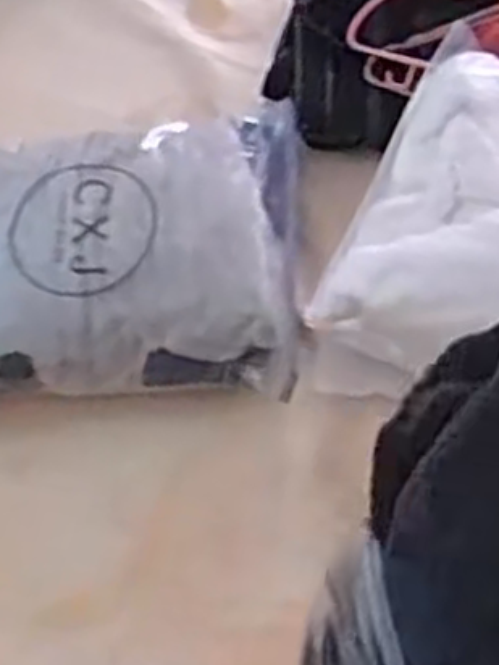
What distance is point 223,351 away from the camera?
3.418ft

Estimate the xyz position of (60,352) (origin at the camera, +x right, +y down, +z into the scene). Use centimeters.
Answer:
(-16.4, 1.5, 103.6)

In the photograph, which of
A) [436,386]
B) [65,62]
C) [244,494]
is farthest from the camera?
[65,62]

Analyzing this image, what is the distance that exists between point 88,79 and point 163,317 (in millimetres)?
376

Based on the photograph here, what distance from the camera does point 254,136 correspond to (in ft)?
3.597

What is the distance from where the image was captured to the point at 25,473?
42.30 inches

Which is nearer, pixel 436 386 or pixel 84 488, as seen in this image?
pixel 436 386

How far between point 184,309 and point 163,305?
18 millimetres

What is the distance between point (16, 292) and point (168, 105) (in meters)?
0.312

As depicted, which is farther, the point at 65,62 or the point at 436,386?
the point at 65,62

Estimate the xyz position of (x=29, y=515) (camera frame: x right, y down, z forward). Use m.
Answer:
(-0.191, 0.157, 1.068)

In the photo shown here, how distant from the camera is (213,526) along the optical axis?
1.020 metres

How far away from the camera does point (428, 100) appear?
99.1 cm

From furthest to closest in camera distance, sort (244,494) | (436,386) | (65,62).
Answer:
(65,62) > (244,494) > (436,386)

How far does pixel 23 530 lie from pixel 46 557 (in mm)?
33

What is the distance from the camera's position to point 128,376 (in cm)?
105.4

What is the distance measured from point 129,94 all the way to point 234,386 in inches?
15.21

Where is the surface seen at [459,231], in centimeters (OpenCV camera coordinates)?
(17.3, -8.3, 93.7)

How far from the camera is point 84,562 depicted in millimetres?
1046

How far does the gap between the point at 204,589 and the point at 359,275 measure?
29.4 cm

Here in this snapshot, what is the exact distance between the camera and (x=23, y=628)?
1046 mm

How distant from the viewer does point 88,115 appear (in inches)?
50.08
